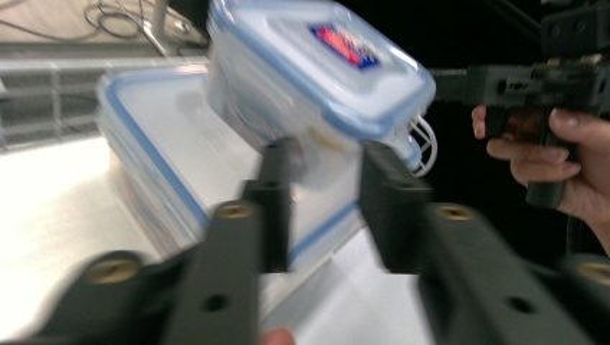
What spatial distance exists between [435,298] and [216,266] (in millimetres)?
49

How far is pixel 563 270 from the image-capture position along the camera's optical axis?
65 mm

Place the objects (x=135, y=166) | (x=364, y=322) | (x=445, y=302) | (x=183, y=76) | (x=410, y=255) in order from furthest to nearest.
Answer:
(x=364, y=322), (x=183, y=76), (x=135, y=166), (x=410, y=255), (x=445, y=302)

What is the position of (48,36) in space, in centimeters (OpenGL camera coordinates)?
(-119.4, 63.4, -144.0)

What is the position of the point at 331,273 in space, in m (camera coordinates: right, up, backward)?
(0.040, -0.153, -0.471)

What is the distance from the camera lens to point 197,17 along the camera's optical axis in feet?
6.70

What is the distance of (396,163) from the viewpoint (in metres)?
0.10

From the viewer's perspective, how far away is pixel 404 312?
489 millimetres

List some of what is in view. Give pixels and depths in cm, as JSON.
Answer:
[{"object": "small box", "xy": [317, 72], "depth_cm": 13.2}]

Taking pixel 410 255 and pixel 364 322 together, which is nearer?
pixel 410 255

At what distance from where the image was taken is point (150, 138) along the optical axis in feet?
0.45

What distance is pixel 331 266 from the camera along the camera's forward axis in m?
0.48

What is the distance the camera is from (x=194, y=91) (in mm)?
170

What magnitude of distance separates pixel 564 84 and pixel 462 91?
0.07m

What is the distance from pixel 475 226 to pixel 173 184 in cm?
10.9

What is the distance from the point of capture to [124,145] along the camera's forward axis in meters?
0.14

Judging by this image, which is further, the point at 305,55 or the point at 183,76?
the point at 183,76

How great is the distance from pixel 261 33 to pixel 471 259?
0.12 meters
